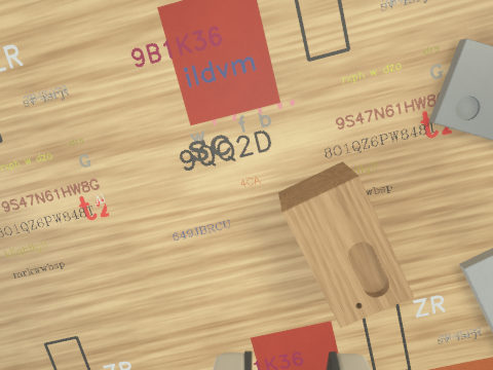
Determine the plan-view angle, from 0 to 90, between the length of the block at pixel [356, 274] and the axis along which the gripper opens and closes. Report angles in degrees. 63
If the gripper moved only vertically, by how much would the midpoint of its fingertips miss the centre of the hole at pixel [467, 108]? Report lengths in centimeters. 15.9
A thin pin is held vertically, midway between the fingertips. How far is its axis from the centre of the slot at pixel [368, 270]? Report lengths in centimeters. 10.1
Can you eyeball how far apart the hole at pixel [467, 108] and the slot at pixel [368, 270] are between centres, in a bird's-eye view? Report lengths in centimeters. 13.8
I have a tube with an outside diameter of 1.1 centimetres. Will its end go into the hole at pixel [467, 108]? yes
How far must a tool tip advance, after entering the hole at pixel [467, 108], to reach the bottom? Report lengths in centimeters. 0.3
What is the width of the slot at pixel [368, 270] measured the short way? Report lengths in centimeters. 1.9
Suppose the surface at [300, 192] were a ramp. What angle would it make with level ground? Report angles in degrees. 90
